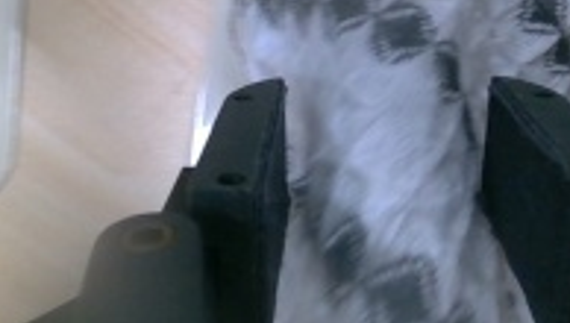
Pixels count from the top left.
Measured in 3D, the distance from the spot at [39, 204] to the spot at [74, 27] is 4.3 cm.
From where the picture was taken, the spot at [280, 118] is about 9.1 cm away.
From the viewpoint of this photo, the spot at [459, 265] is 8.7 cm away.
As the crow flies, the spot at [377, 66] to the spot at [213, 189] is 3.3 cm.
